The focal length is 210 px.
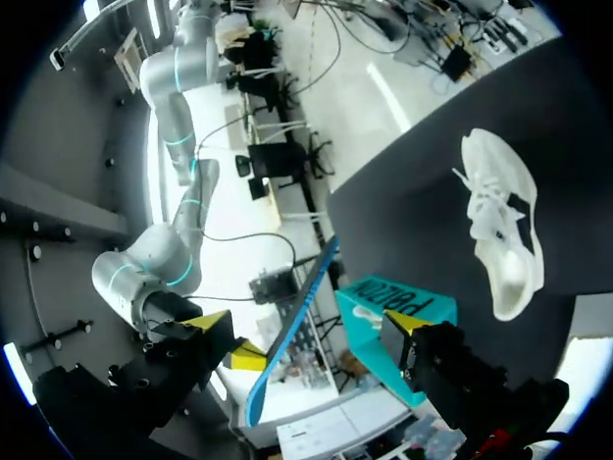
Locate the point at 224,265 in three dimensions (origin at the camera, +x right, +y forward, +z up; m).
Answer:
(-1.242, 2.920, -0.525)

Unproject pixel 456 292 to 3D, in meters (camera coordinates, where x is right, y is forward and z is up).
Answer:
(0.346, 0.370, -0.142)

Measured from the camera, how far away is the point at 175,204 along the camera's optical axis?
2837 mm

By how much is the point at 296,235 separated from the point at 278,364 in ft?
7.197

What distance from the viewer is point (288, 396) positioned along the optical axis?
2.751 m

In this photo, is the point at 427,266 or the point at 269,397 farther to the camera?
the point at 269,397

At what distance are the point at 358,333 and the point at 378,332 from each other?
3.93 inches

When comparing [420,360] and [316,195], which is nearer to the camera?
[420,360]

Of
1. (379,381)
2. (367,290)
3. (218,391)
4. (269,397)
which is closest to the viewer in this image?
(367,290)

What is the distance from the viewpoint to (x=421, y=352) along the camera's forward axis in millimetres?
65

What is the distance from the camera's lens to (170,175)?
9.353ft

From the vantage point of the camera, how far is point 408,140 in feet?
1.334

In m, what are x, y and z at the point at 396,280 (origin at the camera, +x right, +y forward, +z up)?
(0.286, 0.600, -0.157)

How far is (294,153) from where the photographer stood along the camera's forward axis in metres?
2.293

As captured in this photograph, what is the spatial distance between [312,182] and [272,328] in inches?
88.62

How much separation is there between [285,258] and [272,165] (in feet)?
4.924

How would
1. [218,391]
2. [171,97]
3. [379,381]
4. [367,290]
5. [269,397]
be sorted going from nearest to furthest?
[171,97]
[367,290]
[218,391]
[379,381]
[269,397]

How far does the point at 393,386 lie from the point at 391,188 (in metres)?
0.587

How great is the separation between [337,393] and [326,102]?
4.137 meters

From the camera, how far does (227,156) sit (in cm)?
313.3

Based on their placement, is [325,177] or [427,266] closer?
[427,266]

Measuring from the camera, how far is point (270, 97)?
2709 mm

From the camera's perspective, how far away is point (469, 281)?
0.330m
